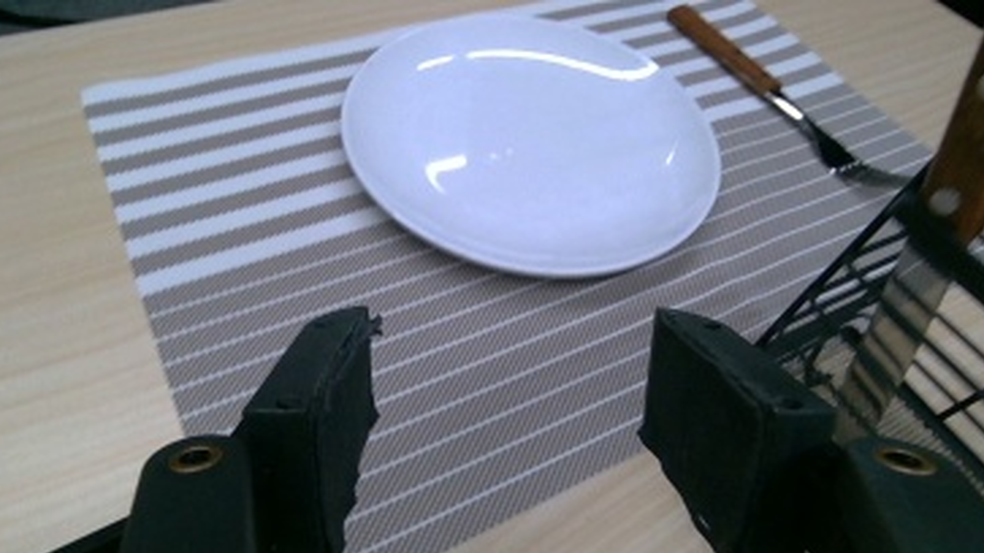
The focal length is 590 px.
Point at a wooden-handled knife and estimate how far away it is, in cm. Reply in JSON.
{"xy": [960, 177], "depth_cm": 12.6}
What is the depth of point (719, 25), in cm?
41.5
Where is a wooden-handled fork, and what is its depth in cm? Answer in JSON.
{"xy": [768, 90], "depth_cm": 36.7}
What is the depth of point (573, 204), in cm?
30.1
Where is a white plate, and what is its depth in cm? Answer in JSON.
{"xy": [532, 139], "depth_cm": 32.5}
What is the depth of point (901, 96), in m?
0.39
